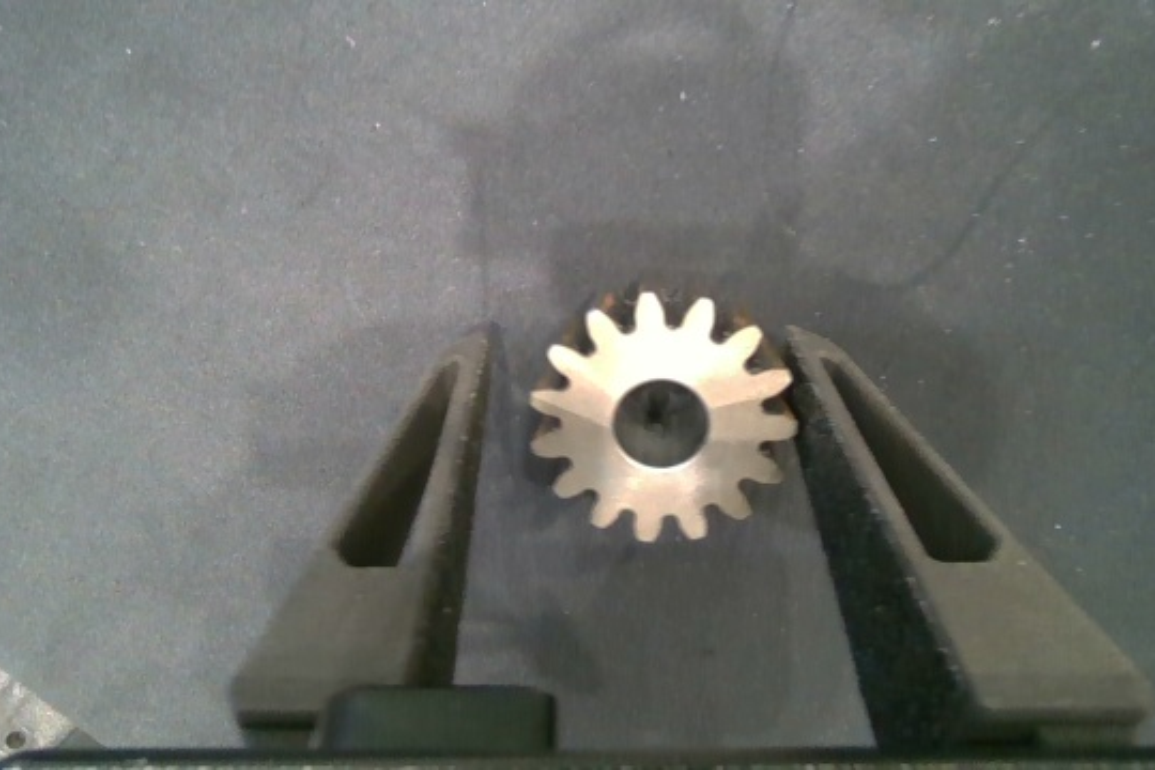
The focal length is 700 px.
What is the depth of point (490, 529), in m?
0.148
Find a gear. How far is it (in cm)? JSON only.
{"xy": [659, 426], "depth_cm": 12.4}
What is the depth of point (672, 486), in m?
0.113
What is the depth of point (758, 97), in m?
0.116
